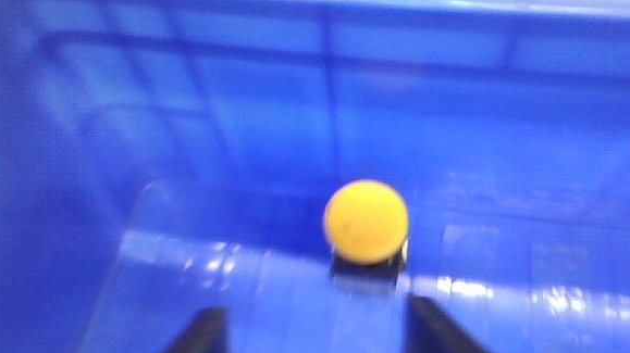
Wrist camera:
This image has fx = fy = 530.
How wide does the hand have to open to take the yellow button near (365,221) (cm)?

Approximately 3.7 centimetres

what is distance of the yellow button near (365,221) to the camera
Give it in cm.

Approximately 23.4 centimetres

